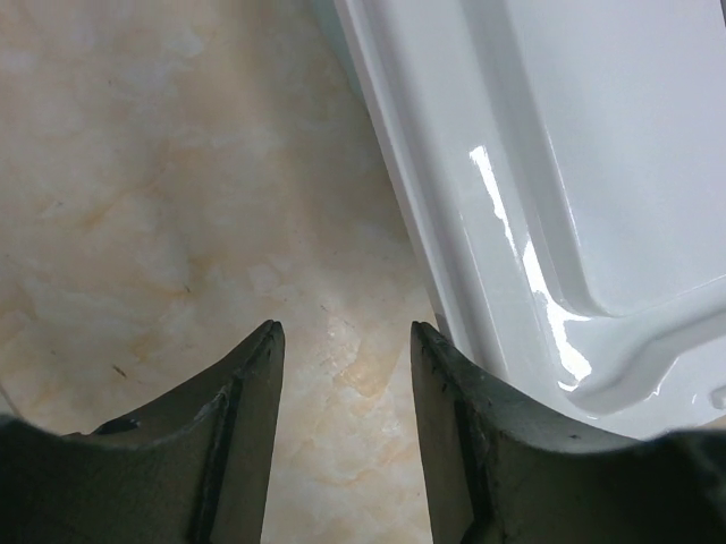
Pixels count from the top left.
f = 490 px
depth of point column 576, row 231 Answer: Roughly 0.13 m
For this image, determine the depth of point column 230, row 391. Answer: Roughly 0.09 m
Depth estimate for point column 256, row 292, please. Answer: Roughly 0.27 m
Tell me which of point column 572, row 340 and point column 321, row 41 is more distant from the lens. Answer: Point column 321, row 41
